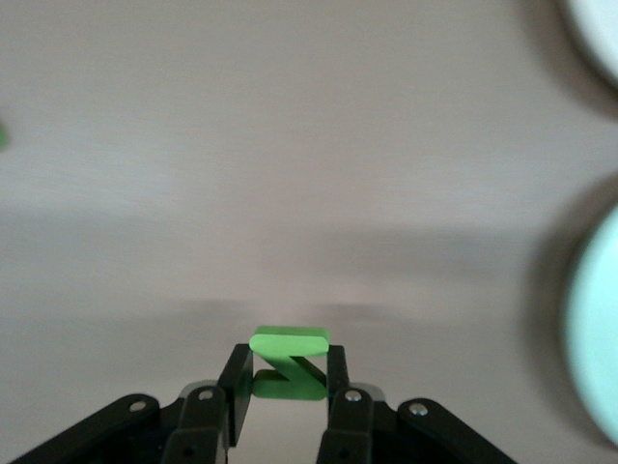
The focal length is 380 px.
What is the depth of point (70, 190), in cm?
21.9
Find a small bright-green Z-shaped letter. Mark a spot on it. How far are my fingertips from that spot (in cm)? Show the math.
Where the fingertips would meet: pixel (288, 377), depth ≈ 16.4 cm
Small bright-green Z-shaped letter: pixel (291, 363), depth ≈ 14.7 cm
Forward = object depth - fingertip depth = 14.7 - 16.4 = -1.7 cm
Right of the fingertips ≈ 0.2 cm
Down from the fingertips ≈ -1.2 cm
Distance = √(forward² + right² + down²) = √((-1.7)² + 0.2² + (-1.2)²) = 2.1 cm
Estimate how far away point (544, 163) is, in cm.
23.7
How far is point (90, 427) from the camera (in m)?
0.10
